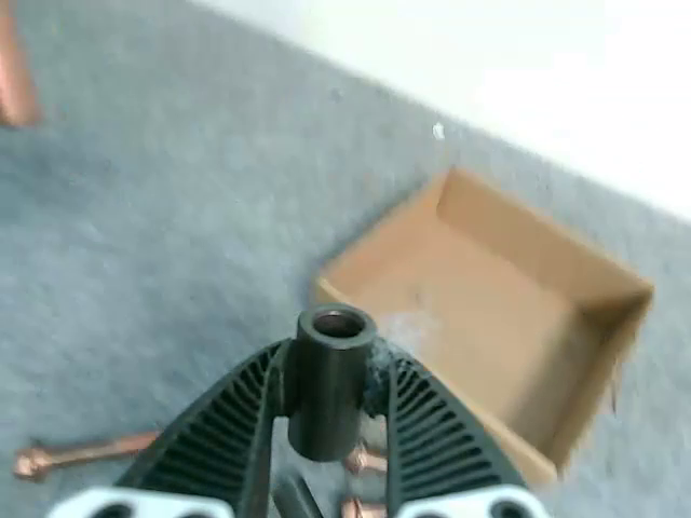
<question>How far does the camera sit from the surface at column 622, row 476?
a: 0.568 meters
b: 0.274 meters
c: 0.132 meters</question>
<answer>b: 0.274 meters</answer>
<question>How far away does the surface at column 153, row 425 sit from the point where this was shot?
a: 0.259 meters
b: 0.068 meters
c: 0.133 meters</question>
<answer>a: 0.259 meters</answer>
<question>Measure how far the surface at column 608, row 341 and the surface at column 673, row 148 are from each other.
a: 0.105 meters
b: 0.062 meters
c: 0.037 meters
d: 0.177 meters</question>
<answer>d: 0.177 meters</answer>
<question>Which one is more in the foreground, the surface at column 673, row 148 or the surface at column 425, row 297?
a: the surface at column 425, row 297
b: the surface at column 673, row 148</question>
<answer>a: the surface at column 425, row 297</answer>
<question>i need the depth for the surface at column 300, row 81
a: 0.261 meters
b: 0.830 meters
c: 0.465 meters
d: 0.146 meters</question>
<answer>c: 0.465 meters</answer>
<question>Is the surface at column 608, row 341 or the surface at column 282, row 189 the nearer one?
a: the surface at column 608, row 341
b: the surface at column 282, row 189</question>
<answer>a: the surface at column 608, row 341</answer>
